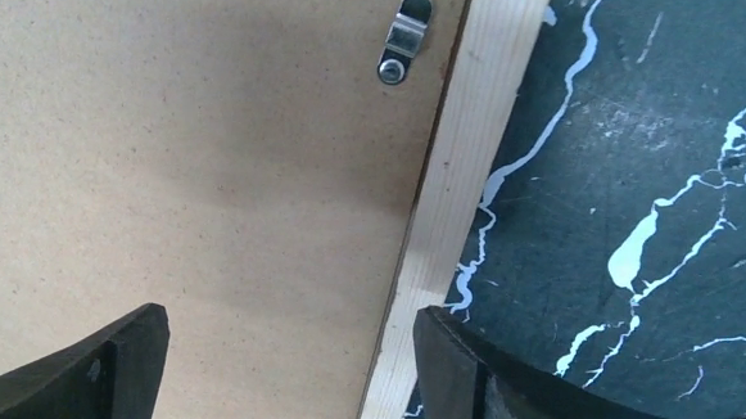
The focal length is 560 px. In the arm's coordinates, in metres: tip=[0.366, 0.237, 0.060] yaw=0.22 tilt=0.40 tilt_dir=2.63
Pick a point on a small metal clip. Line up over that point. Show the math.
Small metal clip: at (416, 8)
Where the gripper would land: (331, 232)
Offset right in the picture ~ 0.022 m
Offset up in the picture ~ 0.071 m
Picture right, in the arm's axes = (cos(yaw), sin(yaw)) = (cos(0.22), sin(0.22)) = (0.976, 0.218)
Picture up, in the arm's axes = (-sin(yaw), cos(yaw)) = (-0.218, 0.976)
Move = offset right * picture right + offset up * picture up = 0.022 * (0.976, 0.218) + 0.071 * (-0.218, 0.976) = (0.006, 0.074) m
Goal = tip + move = (0.366, 0.237) + (0.006, 0.074) = (0.372, 0.311) m
Distance to move = sqrt(0.006**2 + 0.074**2) = 0.074 m
Lined up to begin with (within 0.02 m)? 0.074 >= 0.02, so no
